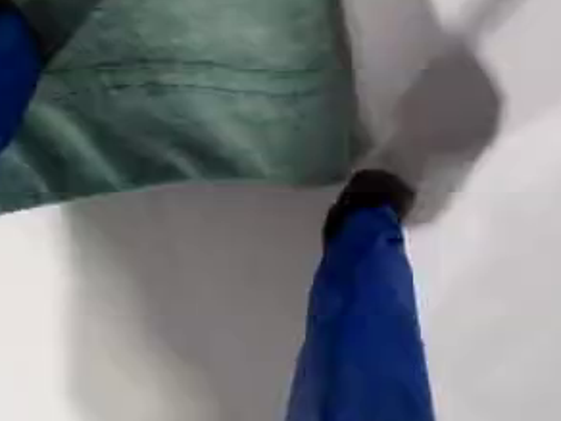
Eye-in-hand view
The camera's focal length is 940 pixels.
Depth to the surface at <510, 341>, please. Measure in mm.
198 mm

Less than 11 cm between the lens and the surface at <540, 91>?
no

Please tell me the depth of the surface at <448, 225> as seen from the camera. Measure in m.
0.19 m

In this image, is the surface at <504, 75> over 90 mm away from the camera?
yes

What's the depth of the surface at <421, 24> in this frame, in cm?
16 cm

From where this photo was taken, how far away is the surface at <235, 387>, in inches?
9 in

